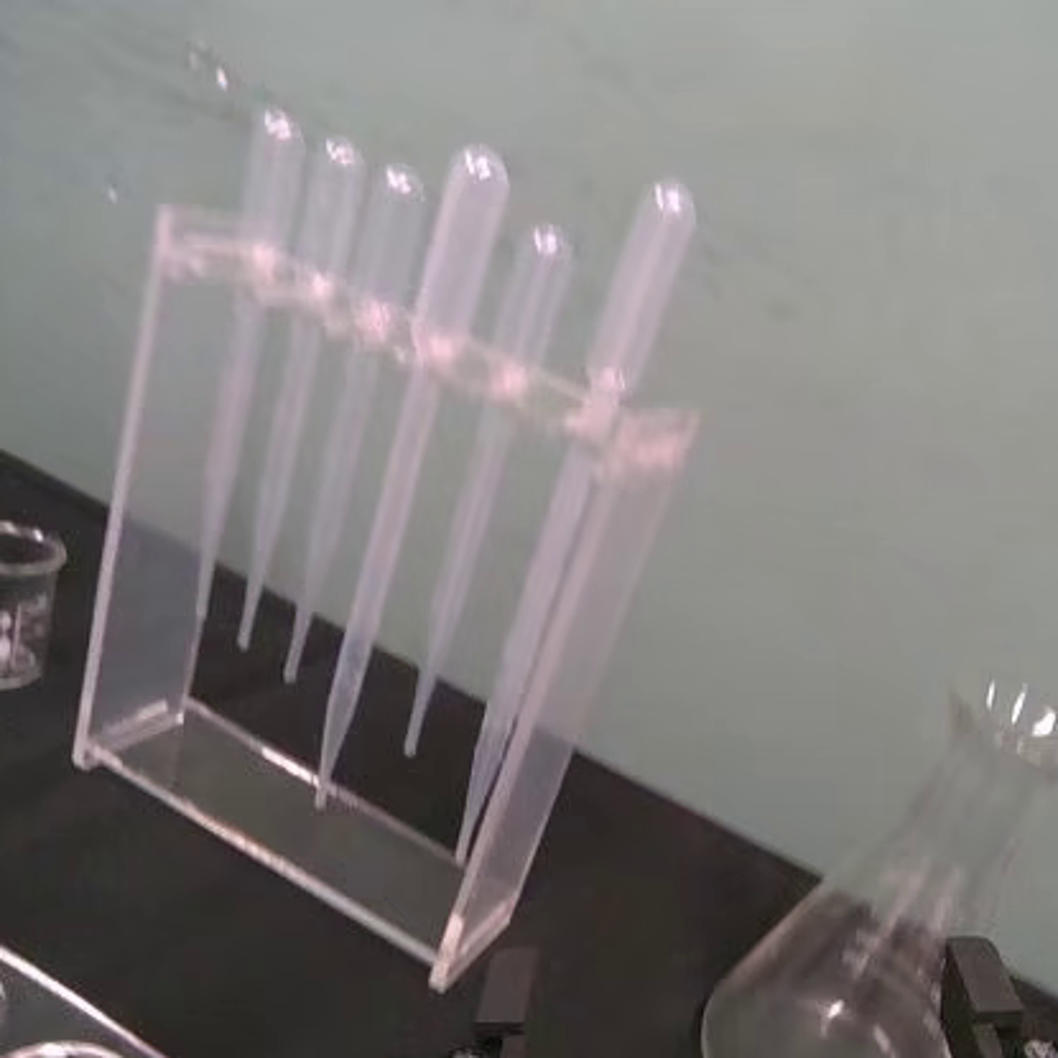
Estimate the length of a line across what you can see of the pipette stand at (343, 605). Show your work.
Actual span: about 15.8 cm
Opposite edges: (110, 516), (589, 699)
Span in pixels = sqrt((589 - 110)^2 + (699 - 516)^2) = 513 px
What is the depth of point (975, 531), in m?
0.630
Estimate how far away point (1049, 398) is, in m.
0.596
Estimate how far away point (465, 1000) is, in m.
0.313
